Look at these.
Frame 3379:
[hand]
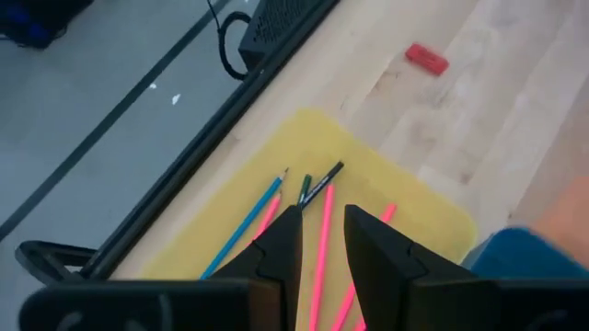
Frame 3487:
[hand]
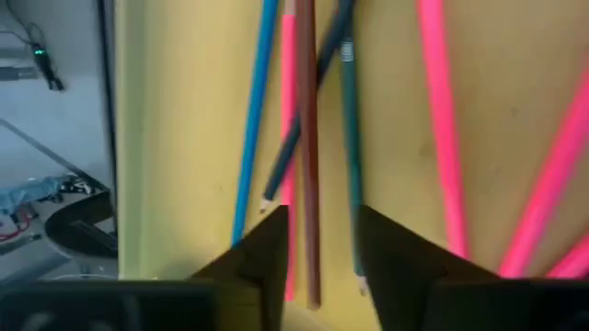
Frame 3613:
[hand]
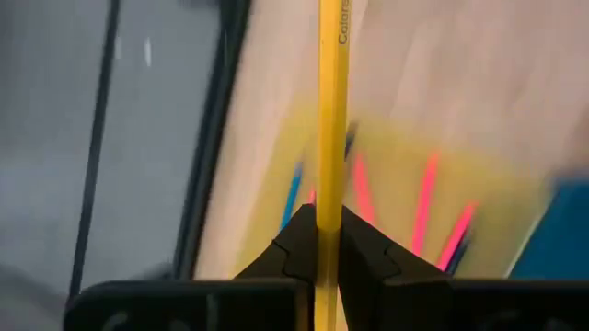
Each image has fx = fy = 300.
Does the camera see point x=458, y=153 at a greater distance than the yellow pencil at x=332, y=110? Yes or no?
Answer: Yes.
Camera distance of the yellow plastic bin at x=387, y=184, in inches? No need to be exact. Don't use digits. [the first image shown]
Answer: Twelve inches.
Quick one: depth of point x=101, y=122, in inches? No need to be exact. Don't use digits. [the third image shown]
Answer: Fifty-five inches.
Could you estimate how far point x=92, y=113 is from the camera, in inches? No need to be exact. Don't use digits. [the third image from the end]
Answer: Sixty-two inches.
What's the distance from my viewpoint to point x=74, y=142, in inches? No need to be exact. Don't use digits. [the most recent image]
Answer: Fifty-eight inches.
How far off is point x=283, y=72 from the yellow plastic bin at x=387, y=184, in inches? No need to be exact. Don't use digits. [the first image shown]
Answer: Eight inches.
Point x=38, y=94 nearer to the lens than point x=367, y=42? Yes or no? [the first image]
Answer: No.
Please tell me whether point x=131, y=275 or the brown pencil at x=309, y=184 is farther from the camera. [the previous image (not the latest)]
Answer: Point x=131, y=275.
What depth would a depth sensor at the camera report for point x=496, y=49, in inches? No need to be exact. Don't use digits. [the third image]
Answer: Ten inches.
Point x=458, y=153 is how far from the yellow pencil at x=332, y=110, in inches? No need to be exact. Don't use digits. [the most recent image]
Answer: Nine inches.
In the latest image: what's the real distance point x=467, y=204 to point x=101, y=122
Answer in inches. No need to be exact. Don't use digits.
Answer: Sixty-three inches.
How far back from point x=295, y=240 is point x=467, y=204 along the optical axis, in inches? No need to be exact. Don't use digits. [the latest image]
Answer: Seven inches.
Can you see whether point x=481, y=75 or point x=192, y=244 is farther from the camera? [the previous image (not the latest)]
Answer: Point x=192, y=244.
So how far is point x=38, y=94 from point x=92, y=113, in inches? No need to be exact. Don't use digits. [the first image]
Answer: Seventeen inches.
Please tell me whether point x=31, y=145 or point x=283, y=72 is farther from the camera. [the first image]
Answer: Point x=31, y=145.
